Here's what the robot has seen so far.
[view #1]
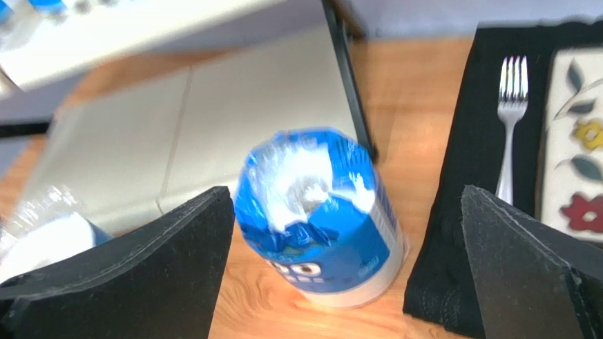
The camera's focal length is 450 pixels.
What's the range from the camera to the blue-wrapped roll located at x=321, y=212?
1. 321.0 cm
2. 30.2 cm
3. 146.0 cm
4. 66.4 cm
2

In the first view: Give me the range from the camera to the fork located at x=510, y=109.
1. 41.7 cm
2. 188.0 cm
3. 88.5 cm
1

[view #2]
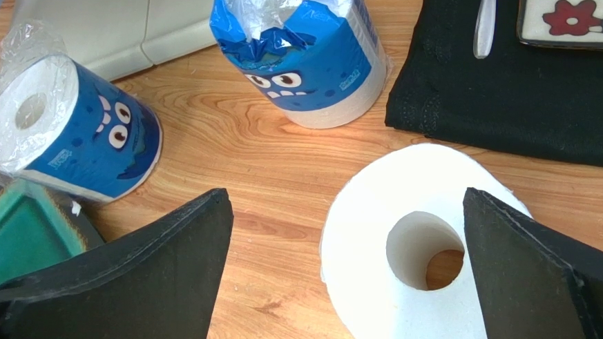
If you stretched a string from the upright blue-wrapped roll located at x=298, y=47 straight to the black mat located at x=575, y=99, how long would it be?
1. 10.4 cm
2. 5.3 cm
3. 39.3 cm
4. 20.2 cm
4

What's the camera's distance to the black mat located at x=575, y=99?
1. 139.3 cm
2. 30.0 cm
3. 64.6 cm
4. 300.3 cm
2

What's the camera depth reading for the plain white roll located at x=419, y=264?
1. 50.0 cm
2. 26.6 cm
2

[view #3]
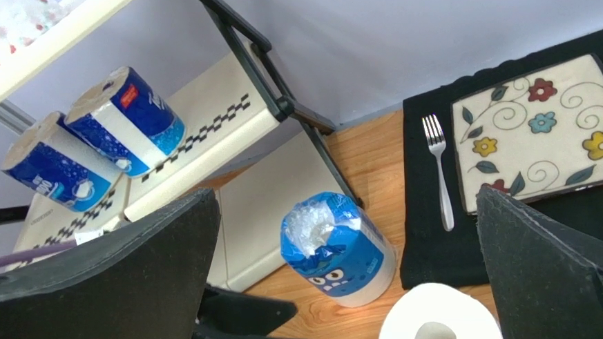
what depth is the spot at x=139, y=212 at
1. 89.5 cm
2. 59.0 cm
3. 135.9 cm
2

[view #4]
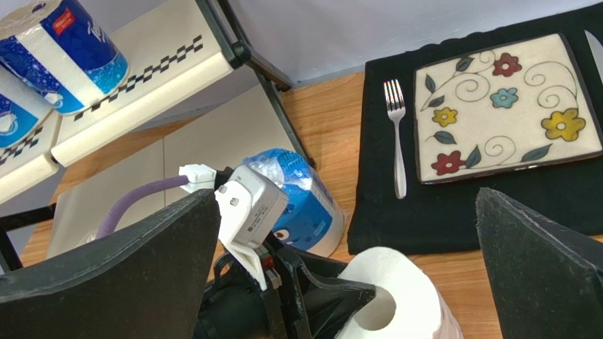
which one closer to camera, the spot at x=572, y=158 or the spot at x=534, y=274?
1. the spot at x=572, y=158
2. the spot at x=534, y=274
2

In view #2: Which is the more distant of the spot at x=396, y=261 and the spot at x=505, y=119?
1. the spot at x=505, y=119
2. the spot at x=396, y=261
1

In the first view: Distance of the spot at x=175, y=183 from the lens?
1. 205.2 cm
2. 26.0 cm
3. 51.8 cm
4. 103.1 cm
3

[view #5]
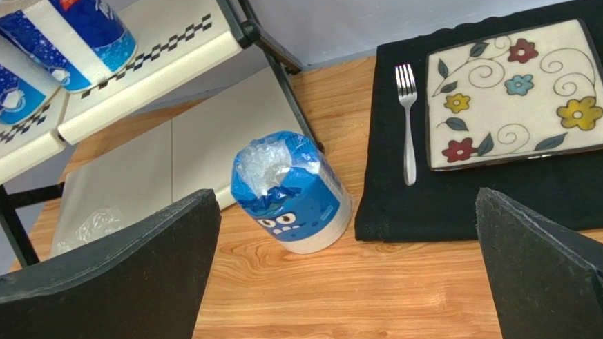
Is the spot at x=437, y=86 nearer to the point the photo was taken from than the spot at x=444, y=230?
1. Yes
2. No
2

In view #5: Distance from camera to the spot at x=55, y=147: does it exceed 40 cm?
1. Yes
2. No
1

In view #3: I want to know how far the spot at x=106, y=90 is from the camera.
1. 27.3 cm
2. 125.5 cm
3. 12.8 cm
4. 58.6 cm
4

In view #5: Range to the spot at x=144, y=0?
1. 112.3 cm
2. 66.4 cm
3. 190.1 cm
2

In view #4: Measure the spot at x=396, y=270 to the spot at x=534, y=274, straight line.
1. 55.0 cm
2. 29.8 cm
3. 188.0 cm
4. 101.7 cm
2

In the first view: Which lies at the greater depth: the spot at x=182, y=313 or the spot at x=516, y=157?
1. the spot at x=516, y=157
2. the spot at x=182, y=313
1

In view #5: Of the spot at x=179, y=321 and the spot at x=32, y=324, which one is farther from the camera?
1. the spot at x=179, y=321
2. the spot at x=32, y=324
1

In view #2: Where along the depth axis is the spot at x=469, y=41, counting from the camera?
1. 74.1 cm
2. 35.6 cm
2

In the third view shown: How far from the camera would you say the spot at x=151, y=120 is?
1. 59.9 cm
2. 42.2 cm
1

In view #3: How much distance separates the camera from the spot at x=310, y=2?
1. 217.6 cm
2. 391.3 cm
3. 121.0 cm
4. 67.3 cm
4

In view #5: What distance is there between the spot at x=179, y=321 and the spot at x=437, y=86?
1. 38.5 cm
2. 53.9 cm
2

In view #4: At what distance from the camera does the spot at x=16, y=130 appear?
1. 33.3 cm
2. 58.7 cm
2

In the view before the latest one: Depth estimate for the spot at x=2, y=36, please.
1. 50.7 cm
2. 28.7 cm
1

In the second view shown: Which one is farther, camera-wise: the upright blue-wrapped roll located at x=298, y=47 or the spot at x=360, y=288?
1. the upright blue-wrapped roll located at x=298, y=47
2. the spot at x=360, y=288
1

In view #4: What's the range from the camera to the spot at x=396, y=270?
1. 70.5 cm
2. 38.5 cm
2

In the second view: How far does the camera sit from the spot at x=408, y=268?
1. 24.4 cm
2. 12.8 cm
1

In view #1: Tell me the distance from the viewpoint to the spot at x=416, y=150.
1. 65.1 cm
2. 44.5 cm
2

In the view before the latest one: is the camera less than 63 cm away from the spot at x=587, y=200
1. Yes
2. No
1

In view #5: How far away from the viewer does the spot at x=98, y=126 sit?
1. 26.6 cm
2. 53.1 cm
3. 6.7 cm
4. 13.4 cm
2

